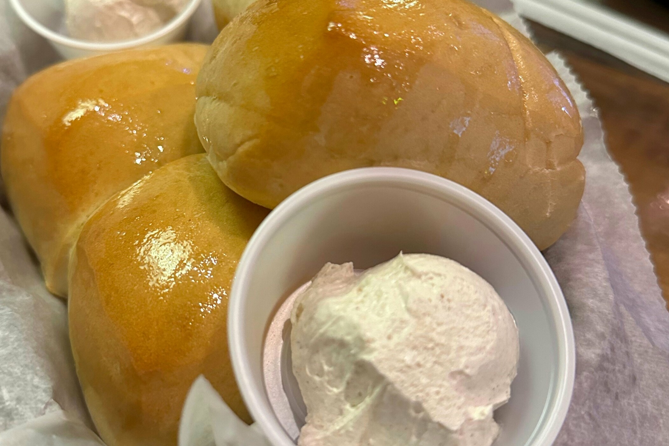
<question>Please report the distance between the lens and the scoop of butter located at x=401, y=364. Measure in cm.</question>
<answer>15 cm</answer>
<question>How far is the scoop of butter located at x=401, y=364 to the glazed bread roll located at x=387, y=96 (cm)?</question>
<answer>5 cm</answer>
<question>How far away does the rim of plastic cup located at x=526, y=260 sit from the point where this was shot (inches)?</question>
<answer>6 in</answer>
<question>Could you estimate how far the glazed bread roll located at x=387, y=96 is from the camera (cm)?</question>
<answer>17 cm</answer>
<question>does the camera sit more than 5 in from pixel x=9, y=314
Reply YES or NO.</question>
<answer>YES</answer>
